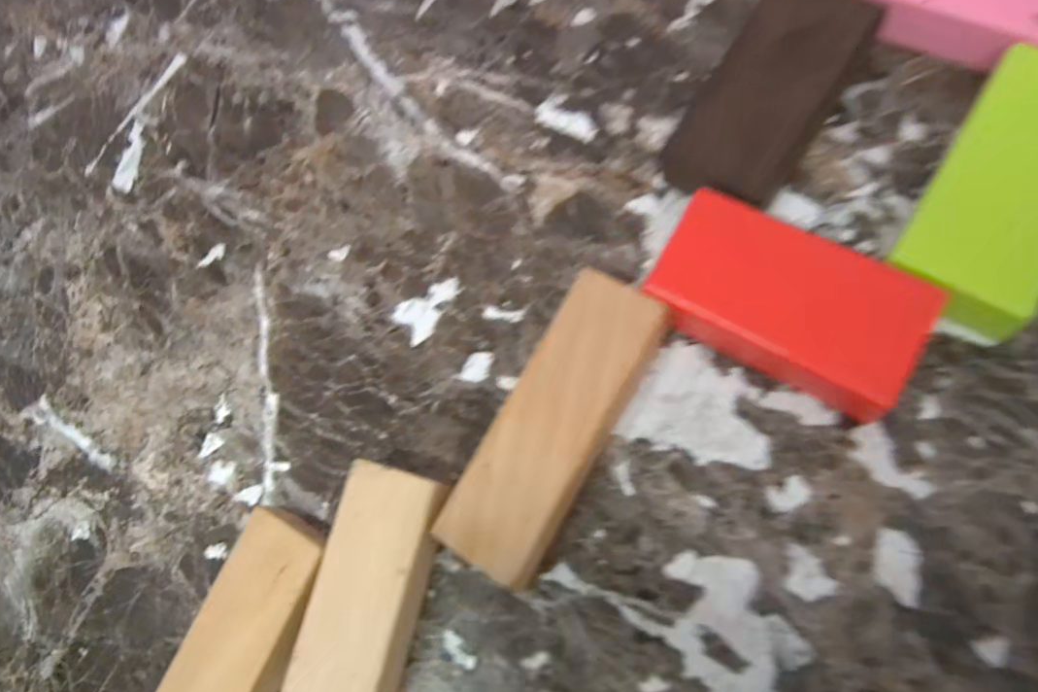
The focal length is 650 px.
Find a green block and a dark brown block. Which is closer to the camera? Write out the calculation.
Green block: at (1034, 155), depth ≈ 14.8 cm
Dark brown block: at (782, 75), depth ≈ 16.8 cm
Depths: 14.8 < 16.8
Closer: green block
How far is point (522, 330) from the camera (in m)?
0.185
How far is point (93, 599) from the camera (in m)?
0.197
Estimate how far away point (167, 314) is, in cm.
21.8
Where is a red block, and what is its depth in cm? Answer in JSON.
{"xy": [815, 314], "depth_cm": 15.0}
